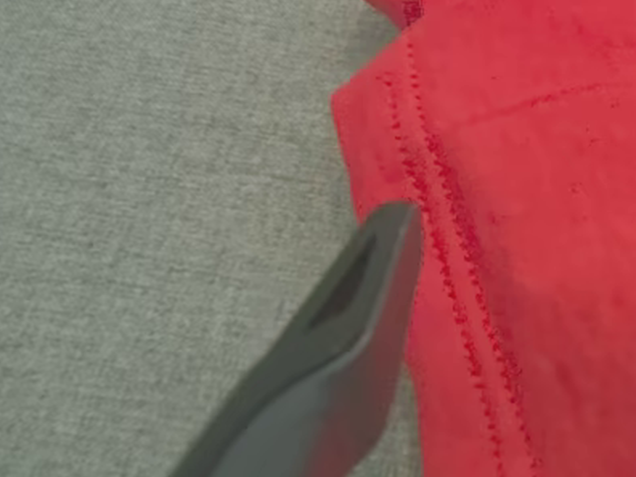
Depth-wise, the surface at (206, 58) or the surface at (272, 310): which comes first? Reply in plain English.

Of the surface at (206, 58) and the surface at (272, 310), the lower depth value goes to the surface at (272, 310).

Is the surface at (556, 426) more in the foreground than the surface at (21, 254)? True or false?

True.

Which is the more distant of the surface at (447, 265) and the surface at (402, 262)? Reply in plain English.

Of the surface at (447, 265) and the surface at (402, 262), the camera is farther from the surface at (447, 265).

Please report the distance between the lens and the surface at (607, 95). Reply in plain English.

Measured from the camera, the surface at (607, 95) is 140 mm away.

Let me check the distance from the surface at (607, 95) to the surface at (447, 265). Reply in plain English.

The distance from the surface at (607, 95) to the surface at (447, 265) is 45 mm.

